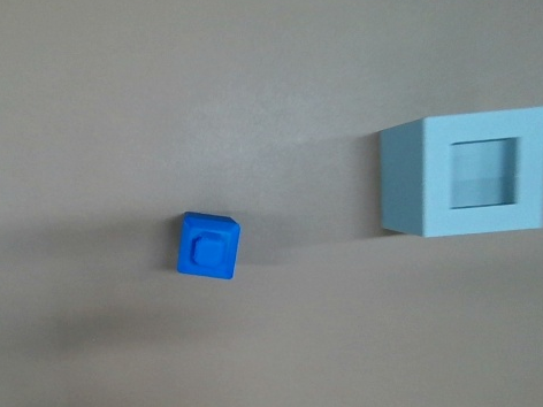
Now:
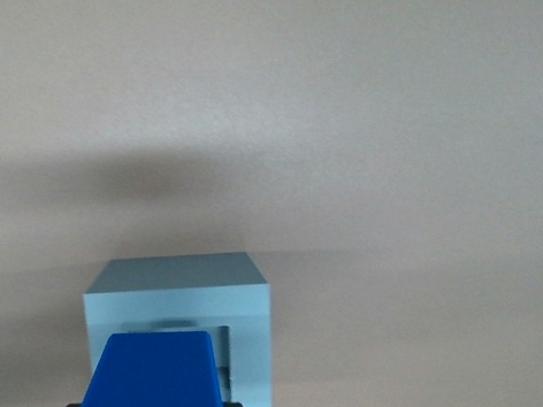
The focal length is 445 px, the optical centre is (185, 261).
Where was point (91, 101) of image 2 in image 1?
[375, 13]
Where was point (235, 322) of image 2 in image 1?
[523, 136]
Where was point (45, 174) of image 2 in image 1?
[338, 66]
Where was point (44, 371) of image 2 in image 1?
[324, 219]
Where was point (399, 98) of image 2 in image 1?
out of view
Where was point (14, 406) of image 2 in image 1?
[298, 247]
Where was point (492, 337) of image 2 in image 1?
out of view
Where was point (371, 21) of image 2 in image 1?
out of view
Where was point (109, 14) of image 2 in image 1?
out of view
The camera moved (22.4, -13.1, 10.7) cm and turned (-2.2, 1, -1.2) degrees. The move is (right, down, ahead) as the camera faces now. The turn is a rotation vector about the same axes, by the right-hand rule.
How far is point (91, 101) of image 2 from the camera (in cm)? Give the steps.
In image 1: (375, 13)
Lens distortion: small
With the camera's turn undone = (375, 13) rotated by (2.2, -1, 1.2) degrees = (375, -4)
Parallax in x = 375 - 91 = 284 px
Pixels from centre = 375 - 185 = 190 px
Depth = (focal length * move right - pixels from centre * move ahead) / parallax = (445 * 22.4 - 190 * 10.7) / 284 = (9968 - 2033) / 284 = 7935 / 284 = 27.9 cm
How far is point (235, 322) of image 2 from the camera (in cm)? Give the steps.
In image 1: (523, 136)
Lens distortion: small
With the camera's turn undone = (523, 136) rotated by (2.2, -1, 1.2) degrees = (517, 126)
Parallax in x = 517 - 235 = 282 px
Pixels from centre = 517 - 185 = 332 px
Depth = (focal length * move right - pixels from centre * move ahead) / parallax = (445 * 22.4 - 332 * 10.7) / 282 = (9968 - 3552.4) / 282 = 6415.6 / 282 = 22.8 cm
